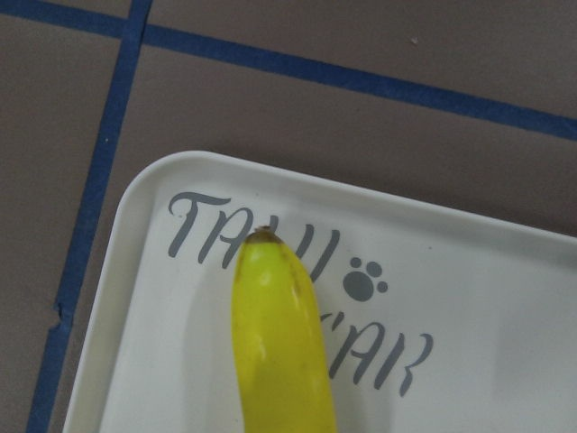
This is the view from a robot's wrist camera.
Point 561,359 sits 183 millimeters from the camera.
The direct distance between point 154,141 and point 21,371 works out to 121 millimeters.
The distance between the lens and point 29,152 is 194 millimeters.
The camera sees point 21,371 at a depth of 190 millimeters.
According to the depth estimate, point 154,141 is 193 millimeters from the camera.
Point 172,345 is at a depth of 186 millimeters.
